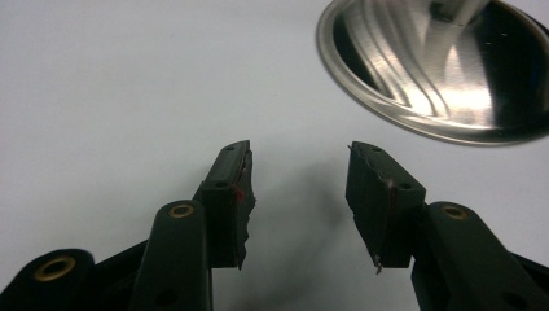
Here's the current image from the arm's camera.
> does the spot at (x=108, y=231) sit closer to the lens than the spot at (x=258, y=110) does
1) Yes
2) No
1
> how far apart the spot at (x=271, y=197) and the spot at (x=258, y=110)
1) 47 mm
2) 15 mm
3) 27 mm
1
> What's farther from the viewpoint: the spot at (x=378, y=252) or the spot at (x=17, y=82)?
1) the spot at (x=378, y=252)
2) the spot at (x=17, y=82)
2
